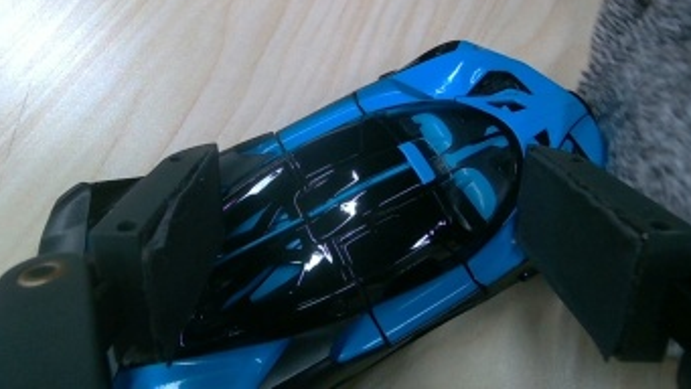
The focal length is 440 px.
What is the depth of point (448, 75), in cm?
12.7
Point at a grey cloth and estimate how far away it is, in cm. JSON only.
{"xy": [669, 80], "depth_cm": 12.0}
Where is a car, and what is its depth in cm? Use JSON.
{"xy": [367, 248], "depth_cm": 10.2}
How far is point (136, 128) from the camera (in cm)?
15.3
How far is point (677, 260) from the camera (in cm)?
6.4
